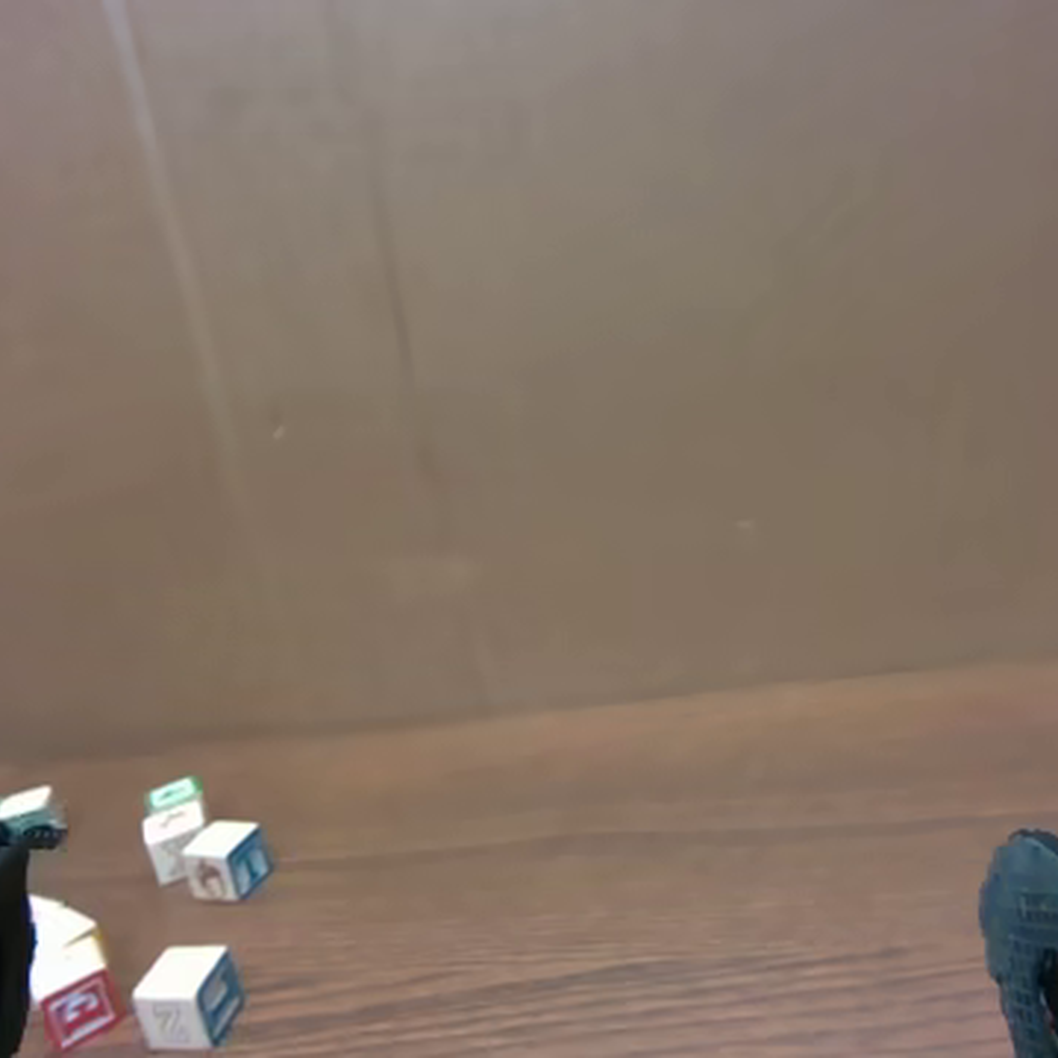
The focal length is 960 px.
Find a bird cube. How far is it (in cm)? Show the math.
Pixel: (189, 997)
Opposite edges: (133, 997), (242, 997)
Size in the image = 242 - 133 = 109 px
Actual size: about 4.6 cm
Distance from the camera = focal length * actual size / size in the image = 960 * 4.6 / 109 = 40.5 cm
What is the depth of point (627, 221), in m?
0.572
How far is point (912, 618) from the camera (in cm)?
61.4
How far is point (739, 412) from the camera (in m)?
0.595
